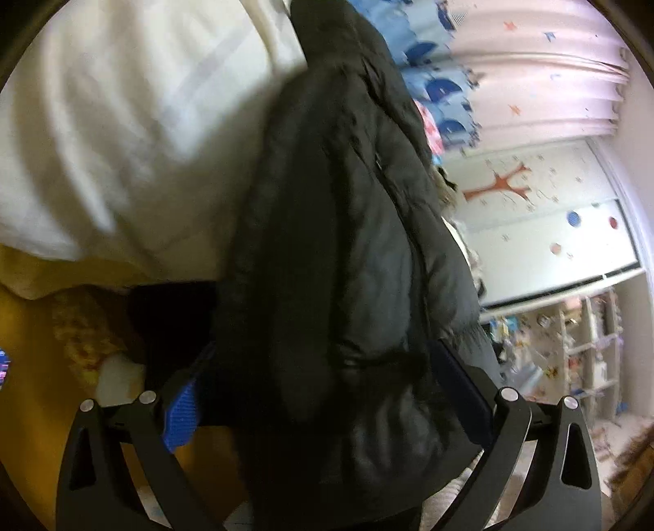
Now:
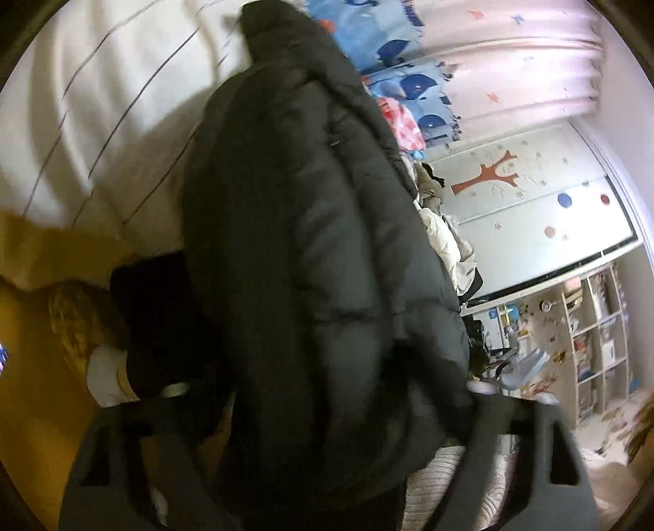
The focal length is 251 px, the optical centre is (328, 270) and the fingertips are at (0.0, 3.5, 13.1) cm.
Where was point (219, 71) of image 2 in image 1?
[276, 74]
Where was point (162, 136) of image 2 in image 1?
[204, 162]
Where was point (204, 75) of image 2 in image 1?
[259, 79]
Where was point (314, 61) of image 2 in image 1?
[369, 69]
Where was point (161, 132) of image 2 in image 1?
[204, 157]
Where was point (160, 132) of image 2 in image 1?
[202, 157]
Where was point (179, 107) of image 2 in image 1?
[227, 123]
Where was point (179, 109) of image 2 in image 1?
[226, 126]
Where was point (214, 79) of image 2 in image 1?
[271, 84]
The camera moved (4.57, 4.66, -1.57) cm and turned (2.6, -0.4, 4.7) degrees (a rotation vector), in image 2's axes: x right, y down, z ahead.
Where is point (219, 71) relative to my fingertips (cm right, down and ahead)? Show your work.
In image 1: (276, 74)
Lens distortion: too large to triangulate
Estimated depth ≈ 13.4 cm
Right of the camera ≈ -8.5 cm
Down from the camera ≈ -15.5 cm
From the fingertips = (right, down, depth) - fingertips = (-8.5, -15.5, 13.4) - (0.0, 3.5, 13.1) = (-8.5, -19.0, 0.3) cm
Would the fingertips close on that exact spot? no
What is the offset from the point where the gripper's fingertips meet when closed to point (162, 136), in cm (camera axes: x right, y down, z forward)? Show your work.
In image 1: (204, 162)
Lens distortion: too large to triangulate
Estimated depth ≈ 11.3 cm
Right of the camera ≈ -10.3 cm
Down from the camera ≈ -8.3 cm
From the fingertips = (right, down, depth) - fingertips = (-10.3, -8.3, 11.3) - (0.0, 3.5, 13.1) = (-10.3, -11.8, -1.8) cm
Would the fingertips close on that exact spot? no
